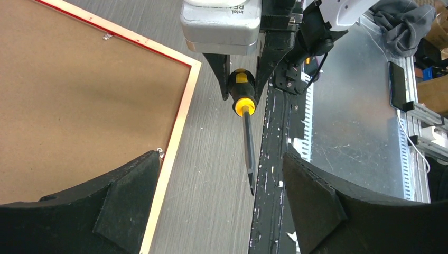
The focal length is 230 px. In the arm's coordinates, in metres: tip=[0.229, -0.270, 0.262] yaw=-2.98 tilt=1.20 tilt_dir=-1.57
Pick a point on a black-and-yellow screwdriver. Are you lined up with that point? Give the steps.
Black-and-yellow screwdriver: at (241, 80)
Spot straight below the gripper: (164, 180)
Error right in the picture ≈ 0.041 m
Error up in the picture ≈ 0.086 m
Picture right, in the arm's axes = (cos(yaw), sin(yaw)) = (cos(-2.98), sin(-2.98)) = (-0.987, -0.161)
Picture up, in the arm's axes = (-sin(yaw), cos(yaw)) = (0.161, -0.987)
Move = error right * picture right + error up * picture up = 0.041 * (-0.987, -0.161) + 0.086 * (0.161, -0.987) = (-0.027, -0.091) m
Target = tip + move = (0.229, -0.270) + (-0.027, -0.091) = (0.202, -0.361) m
Length of the move = sqrt((-0.027)^2 + (-0.091)^2) = 0.095 m
Lined up (within 0.02 m)? 0.095 >= 0.02, so no
